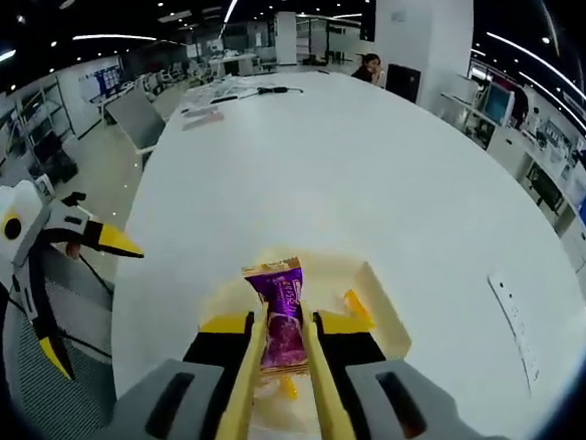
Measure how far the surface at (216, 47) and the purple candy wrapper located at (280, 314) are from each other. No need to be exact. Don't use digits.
Six hundred seventy-four centimetres
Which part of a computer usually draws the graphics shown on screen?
The graphics card (GPU)
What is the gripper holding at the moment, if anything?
It has a small, shiny purple snack packet between its jaws.
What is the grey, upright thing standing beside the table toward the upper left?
A chair
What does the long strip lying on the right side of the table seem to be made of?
It looks like it's made of white plastic.
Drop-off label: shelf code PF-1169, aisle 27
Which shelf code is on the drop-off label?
PF-1169
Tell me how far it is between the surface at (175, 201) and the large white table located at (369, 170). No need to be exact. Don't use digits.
Thirty-nine centimetres
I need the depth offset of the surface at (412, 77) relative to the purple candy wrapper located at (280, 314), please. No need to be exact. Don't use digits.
One hundred sixty-three centimetres
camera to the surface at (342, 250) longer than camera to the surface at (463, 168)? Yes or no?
No
